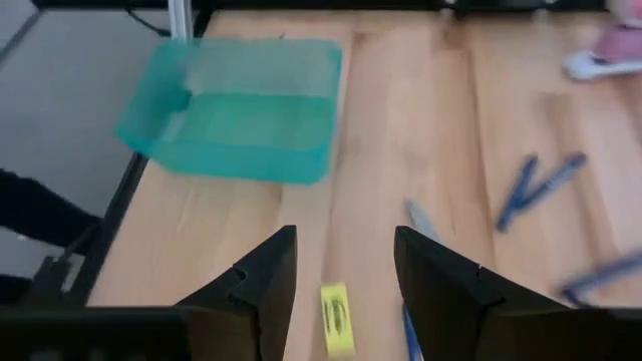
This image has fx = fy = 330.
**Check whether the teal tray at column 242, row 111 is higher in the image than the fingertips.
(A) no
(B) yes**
(B)

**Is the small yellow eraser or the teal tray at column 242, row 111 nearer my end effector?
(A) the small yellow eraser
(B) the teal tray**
(A)

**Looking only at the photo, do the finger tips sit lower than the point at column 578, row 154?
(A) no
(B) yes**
(B)

